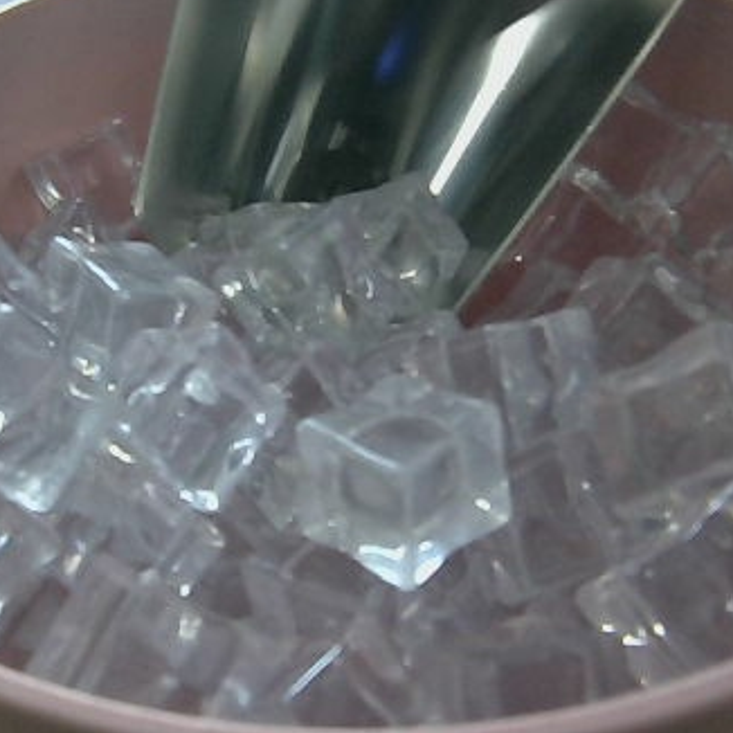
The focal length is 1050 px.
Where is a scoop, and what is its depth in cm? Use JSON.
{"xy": [419, 21], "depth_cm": 18.8}
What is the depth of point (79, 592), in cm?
15.1
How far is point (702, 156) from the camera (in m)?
0.204
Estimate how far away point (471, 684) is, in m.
0.139
